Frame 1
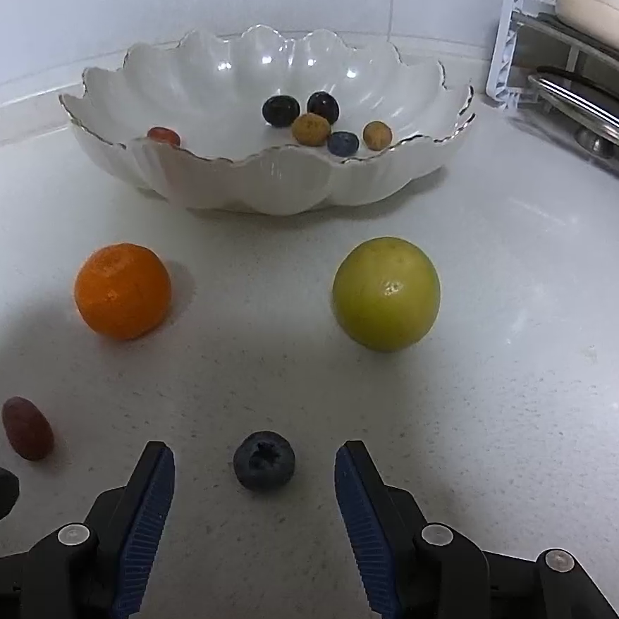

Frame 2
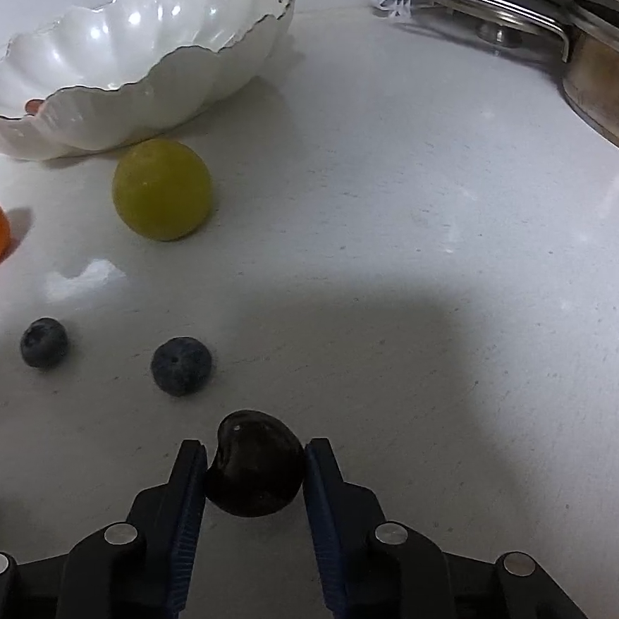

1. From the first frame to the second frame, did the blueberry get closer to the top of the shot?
Yes
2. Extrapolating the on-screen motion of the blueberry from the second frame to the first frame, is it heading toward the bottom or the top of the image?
The bottom
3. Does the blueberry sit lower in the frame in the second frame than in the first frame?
No
